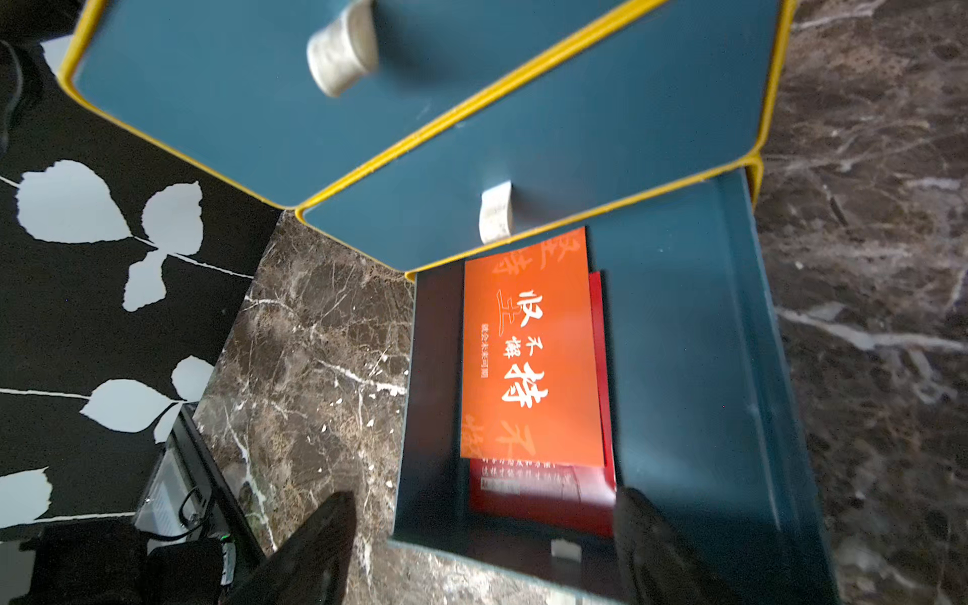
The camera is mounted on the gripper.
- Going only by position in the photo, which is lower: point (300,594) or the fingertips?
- In the photo, point (300,594) appears lower than the fingertips.
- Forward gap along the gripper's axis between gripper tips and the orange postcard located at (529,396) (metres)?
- Approximately 0.117 metres.
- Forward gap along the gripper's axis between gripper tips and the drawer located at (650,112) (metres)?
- Approximately 0.065 metres.
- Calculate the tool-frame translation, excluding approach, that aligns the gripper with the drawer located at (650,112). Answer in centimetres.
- The gripper should go 5.6 centimetres to the right and 9.3 centimetres up.
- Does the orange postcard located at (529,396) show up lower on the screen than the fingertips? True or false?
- False.
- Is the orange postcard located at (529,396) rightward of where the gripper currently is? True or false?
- True.
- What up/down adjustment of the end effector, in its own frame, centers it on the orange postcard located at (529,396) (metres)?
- It's 0.061 metres down.
